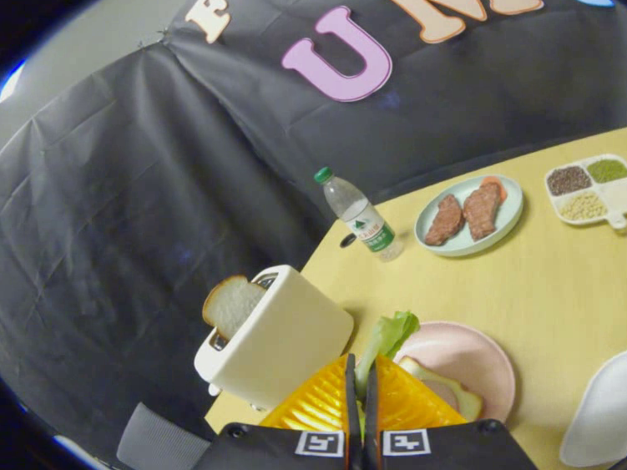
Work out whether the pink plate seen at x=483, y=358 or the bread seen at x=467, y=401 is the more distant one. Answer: the pink plate
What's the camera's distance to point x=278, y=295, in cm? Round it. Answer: roughly 34 centimetres
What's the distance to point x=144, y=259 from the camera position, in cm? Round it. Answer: roughly 80 centimetres
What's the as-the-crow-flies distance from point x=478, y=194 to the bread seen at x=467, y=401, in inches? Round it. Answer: roughly 16 inches
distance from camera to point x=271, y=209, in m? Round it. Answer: roughly 0.96 metres
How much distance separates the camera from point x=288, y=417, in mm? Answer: roughly 79 millimetres
